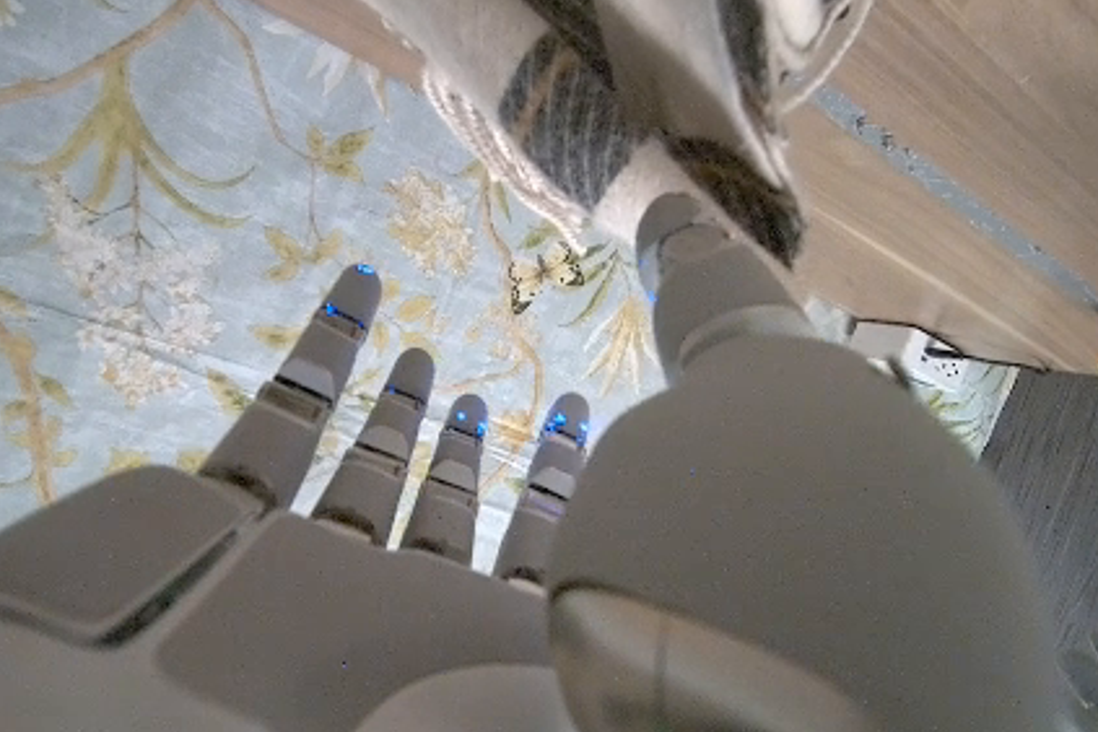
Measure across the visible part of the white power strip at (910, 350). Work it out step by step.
True span ~ 16.3 cm
Edges: (855, 324), (967, 378)
Span in the image = sqrt((967 - 855)**2 + (378 - 324)**2) = 124 px
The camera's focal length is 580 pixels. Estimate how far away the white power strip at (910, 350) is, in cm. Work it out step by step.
Depth = focal length * true span / span in the image = 580 * 16.3 / 124 = 76.2 cm
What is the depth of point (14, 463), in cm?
42.8
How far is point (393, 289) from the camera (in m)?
0.51
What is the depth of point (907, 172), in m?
0.36
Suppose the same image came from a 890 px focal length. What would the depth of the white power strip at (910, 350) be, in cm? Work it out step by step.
Depth = focal length * true span / span in the image = 890 * 16.3 / 124 = 117.0 cm
